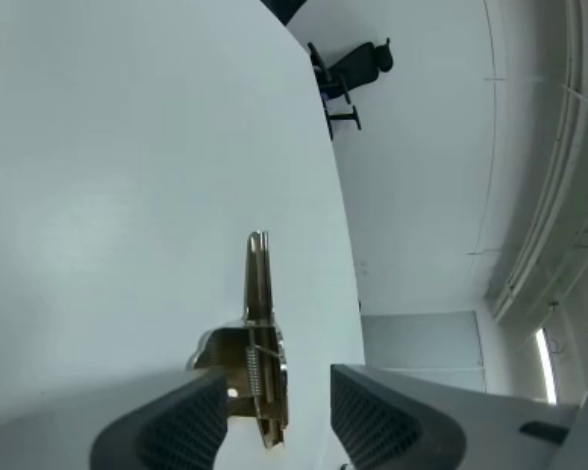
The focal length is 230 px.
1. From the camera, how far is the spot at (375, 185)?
266.6 centimetres.
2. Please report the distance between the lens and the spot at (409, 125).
210.0 centimetres.
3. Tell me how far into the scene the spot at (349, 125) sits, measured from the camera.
225.2 centimetres.
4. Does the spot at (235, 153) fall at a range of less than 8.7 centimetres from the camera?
Nope.
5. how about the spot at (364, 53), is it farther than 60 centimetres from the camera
Yep.
